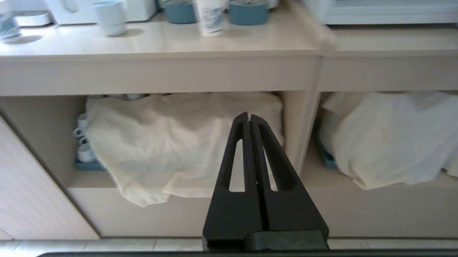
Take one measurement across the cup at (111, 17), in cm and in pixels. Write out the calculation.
Real size ≈ 7.3 cm
Edge pixels: (96, 21), (125, 14)
Size in pixels = √((125 - 96)² + (21 - 14)²) = 30 px
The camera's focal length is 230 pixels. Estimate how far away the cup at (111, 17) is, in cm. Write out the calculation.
Distance from the camera = focal length × real size / size in pixels = 230 × 7.3 / 30 = 56.0 cm
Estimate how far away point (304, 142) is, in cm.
67.8
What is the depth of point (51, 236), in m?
1.041
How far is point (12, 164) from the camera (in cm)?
73.1
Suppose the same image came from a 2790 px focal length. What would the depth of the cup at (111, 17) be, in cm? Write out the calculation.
Distance from the camera = focal length × real size / size in pixels = 2790 × 7.3 / 30 = 678.9 cm
